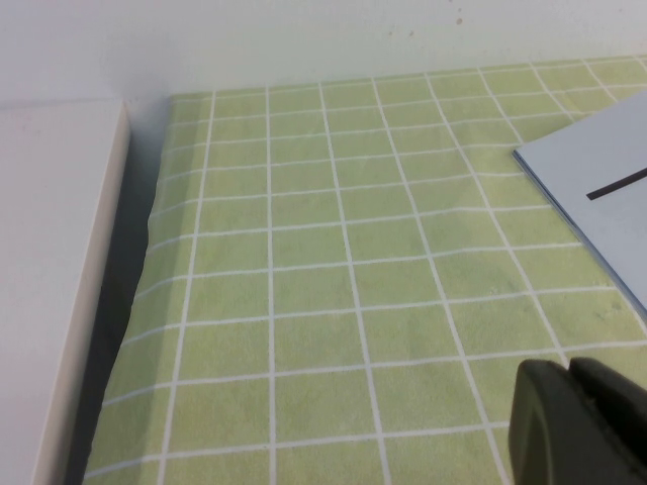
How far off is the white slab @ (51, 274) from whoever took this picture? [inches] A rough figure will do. 16 in.
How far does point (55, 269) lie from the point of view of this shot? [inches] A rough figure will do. 16 in.
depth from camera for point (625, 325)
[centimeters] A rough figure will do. 34 cm.
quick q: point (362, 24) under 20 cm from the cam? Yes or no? No.
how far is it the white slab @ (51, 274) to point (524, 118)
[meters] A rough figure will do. 0.39 m.
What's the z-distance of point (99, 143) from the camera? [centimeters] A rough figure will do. 54 cm.
